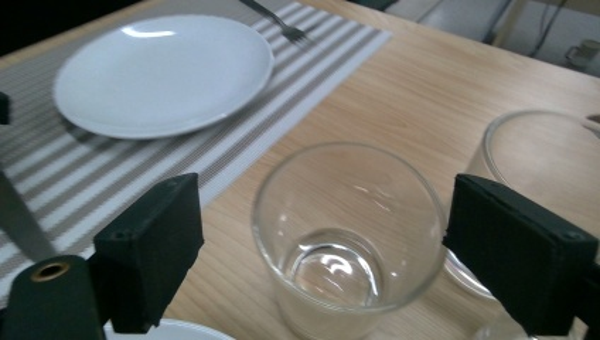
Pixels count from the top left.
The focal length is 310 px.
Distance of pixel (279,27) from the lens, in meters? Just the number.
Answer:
0.38
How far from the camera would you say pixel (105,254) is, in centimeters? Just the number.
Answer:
6
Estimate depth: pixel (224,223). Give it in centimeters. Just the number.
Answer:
21
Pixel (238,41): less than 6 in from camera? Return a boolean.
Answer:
False
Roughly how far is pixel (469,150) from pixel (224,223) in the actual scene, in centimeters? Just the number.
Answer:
20
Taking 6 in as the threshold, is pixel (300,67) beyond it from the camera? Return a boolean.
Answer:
True
